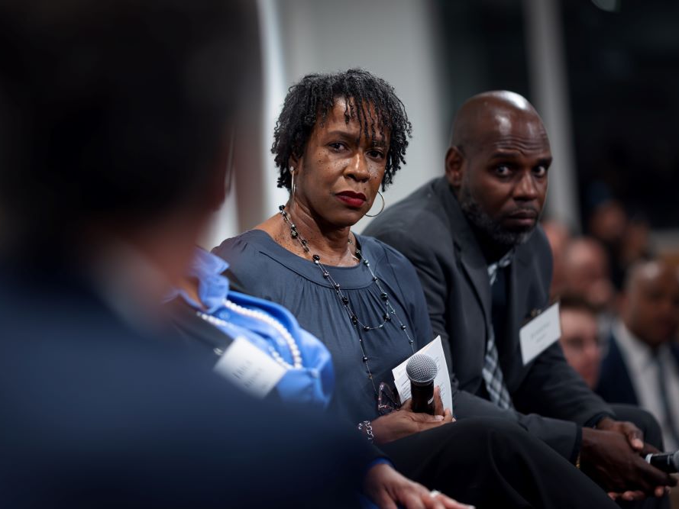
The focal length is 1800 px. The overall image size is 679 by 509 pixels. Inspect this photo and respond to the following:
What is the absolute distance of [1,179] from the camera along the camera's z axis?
1.59 metres

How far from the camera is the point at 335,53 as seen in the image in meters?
12.3

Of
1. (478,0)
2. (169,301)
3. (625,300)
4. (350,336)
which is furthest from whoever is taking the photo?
(478,0)

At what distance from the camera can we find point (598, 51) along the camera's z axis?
15.7 m

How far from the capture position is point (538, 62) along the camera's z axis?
1557cm

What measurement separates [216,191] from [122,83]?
0.20 metres

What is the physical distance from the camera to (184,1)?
5.16 ft

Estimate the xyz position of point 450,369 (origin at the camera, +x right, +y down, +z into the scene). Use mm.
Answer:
(263, 274, 4276)

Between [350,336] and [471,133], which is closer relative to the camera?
[350,336]

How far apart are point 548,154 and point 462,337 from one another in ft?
2.06

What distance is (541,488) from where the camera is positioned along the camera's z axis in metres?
2.97

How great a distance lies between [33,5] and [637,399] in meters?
5.64

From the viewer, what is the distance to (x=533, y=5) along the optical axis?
15.4 m

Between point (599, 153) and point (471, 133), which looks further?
point (599, 153)

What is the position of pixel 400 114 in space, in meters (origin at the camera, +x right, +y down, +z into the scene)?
(0.14, -0.31, 4.01)

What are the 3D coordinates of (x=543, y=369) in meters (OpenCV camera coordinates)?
(0.58, 0.33, 5.09)

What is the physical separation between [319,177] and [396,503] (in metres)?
1.45

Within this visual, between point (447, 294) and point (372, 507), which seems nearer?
point (372, 507)

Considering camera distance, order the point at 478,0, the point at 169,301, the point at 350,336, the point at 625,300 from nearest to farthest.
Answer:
the point at 169,301, the point at 350,336, the point at 625,300, the point at 478,0

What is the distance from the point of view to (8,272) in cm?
152

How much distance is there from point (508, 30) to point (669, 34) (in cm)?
138

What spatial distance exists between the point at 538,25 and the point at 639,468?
453 inches

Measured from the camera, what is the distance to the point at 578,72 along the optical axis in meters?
15.8
